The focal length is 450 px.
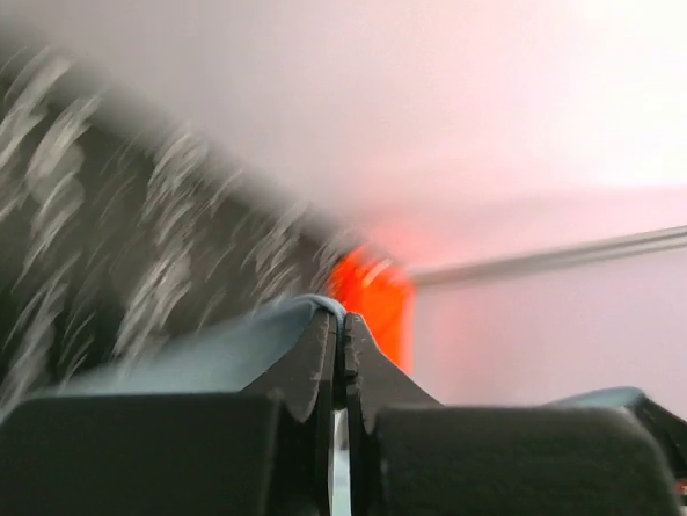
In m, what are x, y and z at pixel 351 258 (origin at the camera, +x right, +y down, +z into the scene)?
(0.015, 0.000, 0.843)

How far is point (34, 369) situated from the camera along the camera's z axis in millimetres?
389

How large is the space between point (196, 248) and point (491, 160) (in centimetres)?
40.3

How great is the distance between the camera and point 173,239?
53.3 centimetres

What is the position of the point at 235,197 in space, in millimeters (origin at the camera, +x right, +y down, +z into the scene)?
(-150, -84, 631)

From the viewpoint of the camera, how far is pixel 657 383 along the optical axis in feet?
2.513

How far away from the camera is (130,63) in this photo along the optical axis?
1.534ft

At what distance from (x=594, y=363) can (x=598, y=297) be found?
12.6 centimetres

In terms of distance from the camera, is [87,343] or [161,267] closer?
[87,343]

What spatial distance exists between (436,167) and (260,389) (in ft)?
1.934

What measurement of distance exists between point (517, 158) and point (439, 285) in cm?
49.1

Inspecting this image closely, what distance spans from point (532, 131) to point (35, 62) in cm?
53.9

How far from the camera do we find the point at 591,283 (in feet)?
2.858

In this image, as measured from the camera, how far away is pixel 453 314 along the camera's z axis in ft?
3.310

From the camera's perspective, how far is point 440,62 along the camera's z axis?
445mm

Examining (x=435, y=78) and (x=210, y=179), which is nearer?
(x=435, y=78)

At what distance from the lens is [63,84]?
0.458m

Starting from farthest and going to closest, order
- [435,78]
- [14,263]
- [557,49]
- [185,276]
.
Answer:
[185,276]
[435,78]
[557,49]
[14,263]

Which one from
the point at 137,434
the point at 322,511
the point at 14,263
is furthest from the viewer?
the point at 14,263

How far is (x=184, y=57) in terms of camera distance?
0.456 meters

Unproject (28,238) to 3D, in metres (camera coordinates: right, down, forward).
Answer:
(-0.283, -0.018, 0.405)

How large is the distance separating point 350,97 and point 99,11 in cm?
25.1

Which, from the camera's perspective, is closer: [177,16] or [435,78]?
[177,16]
